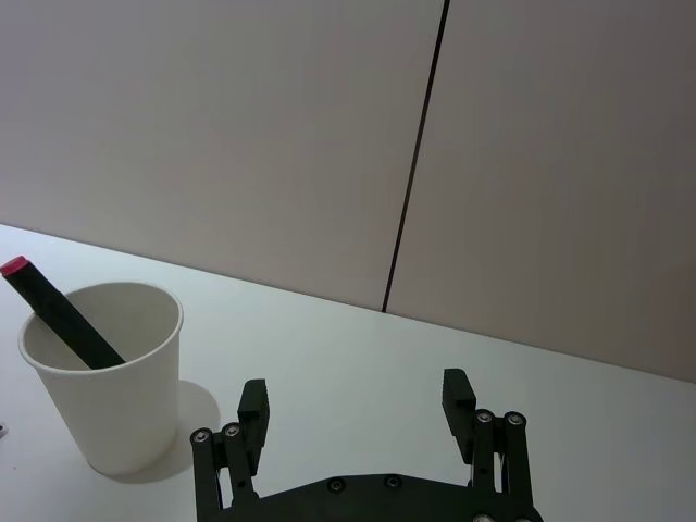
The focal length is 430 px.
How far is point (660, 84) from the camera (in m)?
0.325
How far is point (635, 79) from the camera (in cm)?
32.7
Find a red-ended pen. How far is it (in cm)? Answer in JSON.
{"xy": [45, 298], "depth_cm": 25.9}
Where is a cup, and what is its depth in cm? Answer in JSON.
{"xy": [116, 410], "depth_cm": 25.6}
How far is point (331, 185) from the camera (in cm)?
43.4
